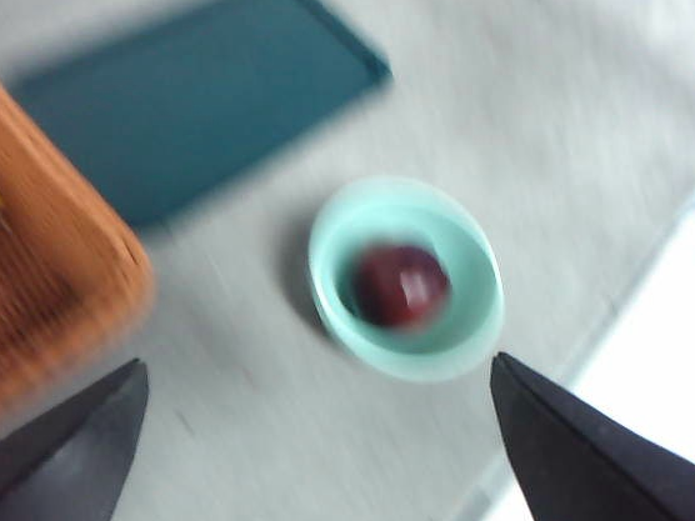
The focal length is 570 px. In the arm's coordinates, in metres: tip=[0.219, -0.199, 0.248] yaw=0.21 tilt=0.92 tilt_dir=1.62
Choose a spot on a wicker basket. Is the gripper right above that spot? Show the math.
Wicker basket: pixel (25, 291)
Going straight down, the gripper lands at: (242, 498)
Gap right in the image ≈ -0.131 m
Gap up in the image ≈ 0.103 m
Image right, in the arm's axes = (cos(yaw), sin(yaw)) = (cos(0.21), sin(0.21)) = (0.978, 0.208)
Image up, in the arm's axes = (-sin(yaw), cos(yaw)) = (-0.208, 0.978)
Move = gap right × image right + gap up × image up = -0.131 × (0.978, 0.208) + 0.103 × (-0.208, 0.978) = (-0.150, 0.073) m
Target = tip + move = (0.219, -0.199) + (-0.150, 0.073) = (0.069, -0.126) m
Distance to move = √((-0.150)² + 0.073²) = 0.167 m
Lined up (within 0.02 m)? 0.167 ≥ 0.02, so no
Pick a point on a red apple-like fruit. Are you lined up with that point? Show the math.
Red apple-like fruit: pixel (403, 287)
Going straight down, the gripper lands at: (242, 498)
Gap right in the image ≈ 0.083 m
Gap up in the image ≈ 0.108 m
Image right, in the arm's axes = (cos(yaw), sin(yaw)) = (cos(0.21), sin(0.21)) = (0.978, 0.208)
Image up, in the arm's axes = (-sin(yaw), cos(yaw)) = (-0.208, 0.978)
Move = gap right × image right + gap up × image up = 0.083 × (0.978, 0.208) + 0.108 × (-0.208, 0.978) = (0.059, 0.123) m
Target = tip + move = (0.219, -0.199) + (0.059, 0.123) = (0.278, -0.076) m
Distance to move = √(0.059² + 0.123²) = 0.136 m
Lined up (within 0.02 m)? 0.136 ≥ 0.02, so no
